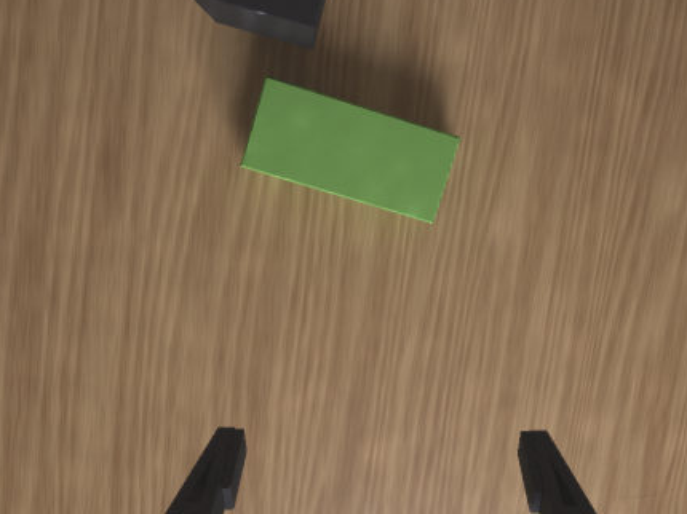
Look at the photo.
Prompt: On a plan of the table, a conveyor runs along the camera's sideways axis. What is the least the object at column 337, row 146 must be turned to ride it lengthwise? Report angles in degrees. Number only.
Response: 17

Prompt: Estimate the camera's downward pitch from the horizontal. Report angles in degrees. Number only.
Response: 78

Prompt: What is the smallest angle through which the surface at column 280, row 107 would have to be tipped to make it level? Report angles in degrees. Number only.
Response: 0

